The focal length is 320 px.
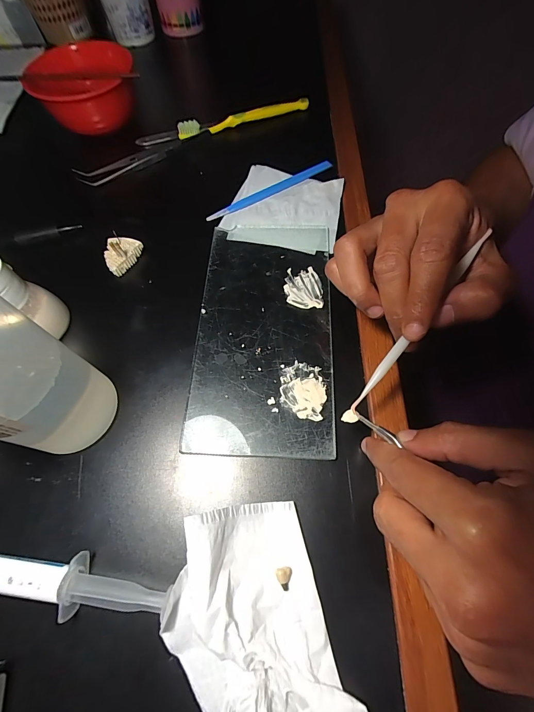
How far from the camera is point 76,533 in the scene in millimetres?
190

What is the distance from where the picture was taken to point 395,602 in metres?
0.17

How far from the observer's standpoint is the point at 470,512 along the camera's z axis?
4.54 inches

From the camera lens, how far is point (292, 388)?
0.721 feet

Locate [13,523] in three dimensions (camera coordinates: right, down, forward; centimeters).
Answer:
(-15.5, 10.2, 19.3)

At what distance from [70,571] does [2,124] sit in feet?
1.52

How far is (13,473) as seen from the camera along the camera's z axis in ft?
0.67

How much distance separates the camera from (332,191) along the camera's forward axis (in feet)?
0.98

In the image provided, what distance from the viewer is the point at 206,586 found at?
156mm

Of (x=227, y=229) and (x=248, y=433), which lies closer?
(x=248, y=433)

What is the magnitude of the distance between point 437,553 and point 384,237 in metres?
0.16

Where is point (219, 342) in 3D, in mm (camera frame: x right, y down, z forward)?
(-36, -10, 238)

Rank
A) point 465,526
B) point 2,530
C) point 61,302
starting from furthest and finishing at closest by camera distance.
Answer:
1. point 61,302
2. point 2,530
3. point 465,526

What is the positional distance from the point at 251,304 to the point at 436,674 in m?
0.24

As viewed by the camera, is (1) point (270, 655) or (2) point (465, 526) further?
(1) point (270, 655)

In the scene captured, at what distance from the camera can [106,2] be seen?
425mm

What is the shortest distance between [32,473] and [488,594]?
0.25 meters

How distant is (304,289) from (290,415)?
4.07 inches

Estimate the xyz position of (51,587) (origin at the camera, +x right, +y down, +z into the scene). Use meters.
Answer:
(-0.112, 0.120, 0.165)

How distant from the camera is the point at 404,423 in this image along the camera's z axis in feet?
0.68

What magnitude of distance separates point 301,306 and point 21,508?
23.0 cm

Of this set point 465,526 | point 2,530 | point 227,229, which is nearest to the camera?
point 465,526

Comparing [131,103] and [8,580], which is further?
[131,103]
